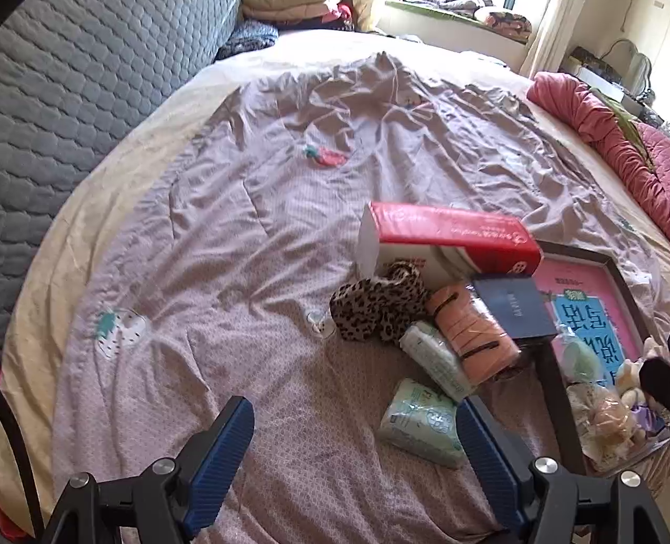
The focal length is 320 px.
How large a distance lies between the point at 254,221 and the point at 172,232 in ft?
0.328

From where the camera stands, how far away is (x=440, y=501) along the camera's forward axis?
0.193 m

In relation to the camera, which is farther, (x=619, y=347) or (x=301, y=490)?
(x=619, y=347)

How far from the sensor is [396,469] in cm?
21.3

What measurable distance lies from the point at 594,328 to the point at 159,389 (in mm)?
499

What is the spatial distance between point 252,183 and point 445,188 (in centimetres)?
28.5

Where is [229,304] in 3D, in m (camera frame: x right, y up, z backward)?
(-0.104, -0.030, -0.305)

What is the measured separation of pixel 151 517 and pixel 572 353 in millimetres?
347

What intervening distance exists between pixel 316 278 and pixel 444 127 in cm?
45.0

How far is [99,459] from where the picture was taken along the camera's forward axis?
181mm

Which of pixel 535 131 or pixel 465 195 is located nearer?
pixel 465 195

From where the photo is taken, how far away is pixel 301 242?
358mm

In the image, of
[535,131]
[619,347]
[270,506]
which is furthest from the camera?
[535,131]

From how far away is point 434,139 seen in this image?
21.65 inches

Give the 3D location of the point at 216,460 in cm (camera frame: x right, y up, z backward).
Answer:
(-3.6, -5.3, -7.7)

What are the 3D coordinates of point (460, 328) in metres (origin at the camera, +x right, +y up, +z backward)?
(0.103, -0.045, -0.247)

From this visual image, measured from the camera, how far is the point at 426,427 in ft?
0.703

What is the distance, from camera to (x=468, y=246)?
274 millimetres

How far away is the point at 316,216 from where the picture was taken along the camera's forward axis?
39.2 cm

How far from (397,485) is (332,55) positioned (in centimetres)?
120.6

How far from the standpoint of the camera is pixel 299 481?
0.200 meters

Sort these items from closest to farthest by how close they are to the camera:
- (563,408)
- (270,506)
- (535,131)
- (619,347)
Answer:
(270,506) < (563,408) < (619,347) < (535,131)

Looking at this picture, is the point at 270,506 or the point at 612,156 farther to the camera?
the point at 612,156
